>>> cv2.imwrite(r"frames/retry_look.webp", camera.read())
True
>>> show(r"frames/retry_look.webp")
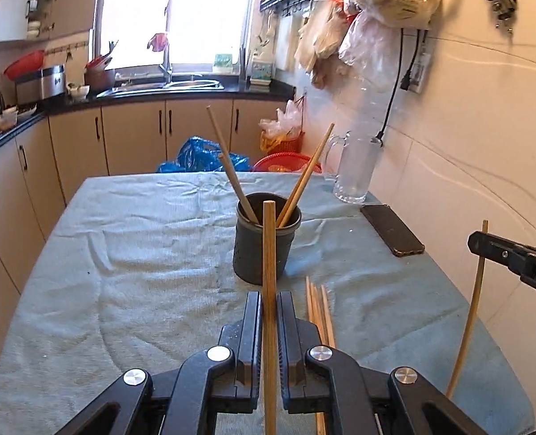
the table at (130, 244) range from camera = 39.7 centimeters.
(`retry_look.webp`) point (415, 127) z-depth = 63.9 centimeters.
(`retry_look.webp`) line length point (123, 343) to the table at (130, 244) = 18.3 centimeters.
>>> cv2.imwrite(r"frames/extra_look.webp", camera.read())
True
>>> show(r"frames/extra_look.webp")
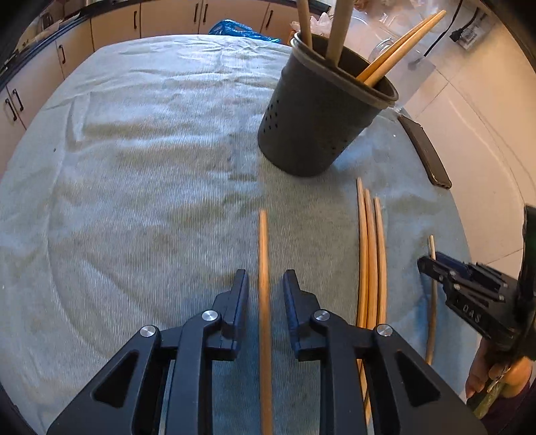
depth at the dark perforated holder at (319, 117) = 11.5 centimeters.
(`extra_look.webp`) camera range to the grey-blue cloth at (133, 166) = 13.5 centimeters.
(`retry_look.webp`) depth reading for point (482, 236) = 16.6 centimeters.
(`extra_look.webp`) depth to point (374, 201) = 19.0 centimeters.
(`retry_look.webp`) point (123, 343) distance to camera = 25.5 centimeters.
